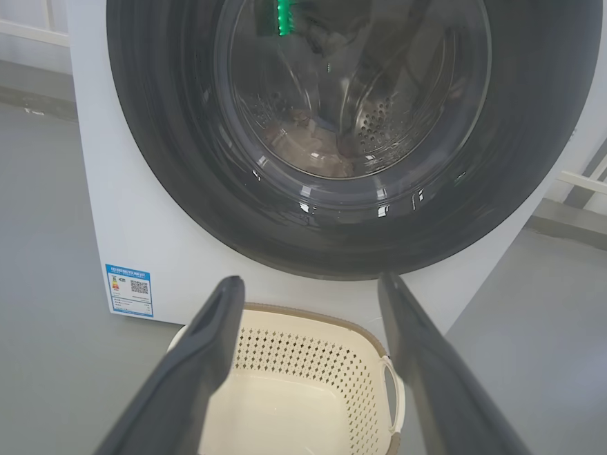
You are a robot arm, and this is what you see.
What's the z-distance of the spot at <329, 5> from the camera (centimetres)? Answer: approx. 33 centimetres
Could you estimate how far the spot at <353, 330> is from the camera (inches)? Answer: approx. 20 inches
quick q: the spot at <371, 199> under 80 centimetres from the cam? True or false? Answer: true
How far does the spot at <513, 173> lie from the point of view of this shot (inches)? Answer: approx. 14 inches
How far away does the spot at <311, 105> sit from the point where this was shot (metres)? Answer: approx. 0.40 metres
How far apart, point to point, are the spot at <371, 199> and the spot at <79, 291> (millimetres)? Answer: approx. 532 millimetres
